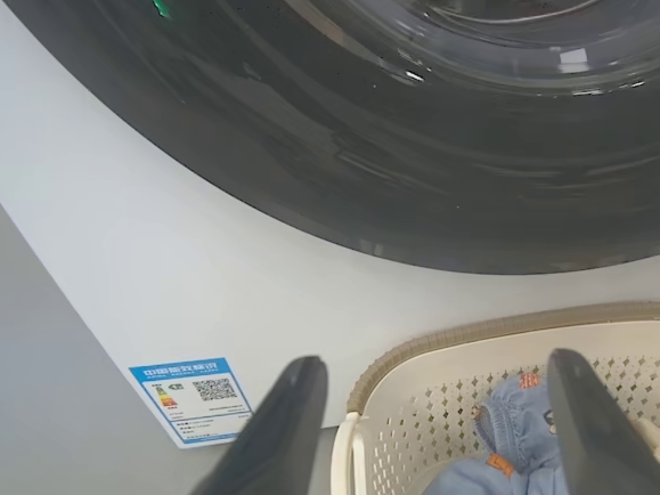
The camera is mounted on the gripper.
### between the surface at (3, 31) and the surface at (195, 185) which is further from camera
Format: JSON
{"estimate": "surface at (195, 185)"}

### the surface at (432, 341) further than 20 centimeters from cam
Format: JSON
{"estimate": true}

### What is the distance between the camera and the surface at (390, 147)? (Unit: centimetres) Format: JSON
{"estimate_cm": 27.2}

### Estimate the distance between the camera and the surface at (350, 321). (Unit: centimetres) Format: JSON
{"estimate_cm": 40.0}

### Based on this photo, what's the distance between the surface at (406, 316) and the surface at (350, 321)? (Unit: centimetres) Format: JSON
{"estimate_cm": 3.9}

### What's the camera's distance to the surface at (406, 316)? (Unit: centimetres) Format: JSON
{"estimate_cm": 39.3}

